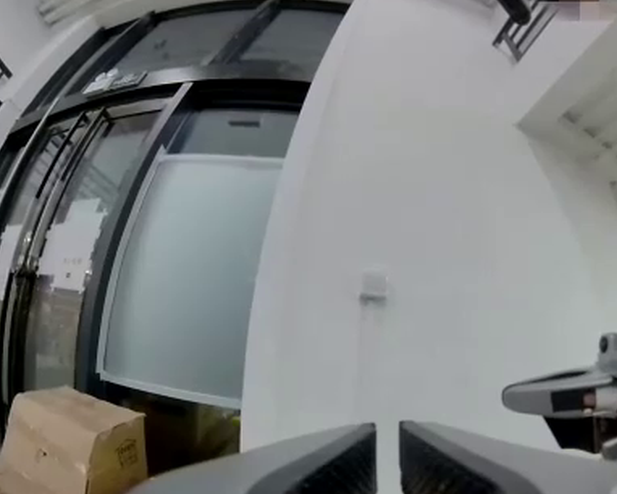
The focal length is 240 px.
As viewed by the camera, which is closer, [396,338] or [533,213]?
[396,338]

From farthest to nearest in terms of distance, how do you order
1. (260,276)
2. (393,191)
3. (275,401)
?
1. (393,191)
2. (260,276)
3. (275,401)

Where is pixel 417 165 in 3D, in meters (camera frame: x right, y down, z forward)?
(0.422, -0.351, 0.935)

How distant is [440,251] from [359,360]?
483 mm

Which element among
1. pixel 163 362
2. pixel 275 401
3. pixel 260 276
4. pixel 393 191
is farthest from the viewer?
pixel 163 362

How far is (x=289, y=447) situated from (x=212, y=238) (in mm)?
1256

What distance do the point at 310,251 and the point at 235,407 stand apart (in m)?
0.756

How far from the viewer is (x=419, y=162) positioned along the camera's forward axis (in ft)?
3.089

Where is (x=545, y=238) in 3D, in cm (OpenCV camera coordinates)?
(105.6, -10.9, 79.9)

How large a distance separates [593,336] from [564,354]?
278mm

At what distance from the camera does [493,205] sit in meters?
0.861

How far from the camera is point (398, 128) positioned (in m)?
1.018

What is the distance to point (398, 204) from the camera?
2.835 feet

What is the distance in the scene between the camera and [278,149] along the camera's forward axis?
1.485m

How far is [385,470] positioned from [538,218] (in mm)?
1263

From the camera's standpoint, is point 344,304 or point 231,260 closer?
point 344,304

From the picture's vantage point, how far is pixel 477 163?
948 millimetres

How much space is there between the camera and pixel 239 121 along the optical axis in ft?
5.335

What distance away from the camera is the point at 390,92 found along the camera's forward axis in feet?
3.678

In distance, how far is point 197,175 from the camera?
140.2 cm

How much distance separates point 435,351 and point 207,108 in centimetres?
202.0

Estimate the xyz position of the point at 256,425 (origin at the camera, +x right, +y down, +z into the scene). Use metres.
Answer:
(-0.179, 0.492, 0.591)

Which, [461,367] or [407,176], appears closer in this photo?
[461,367]
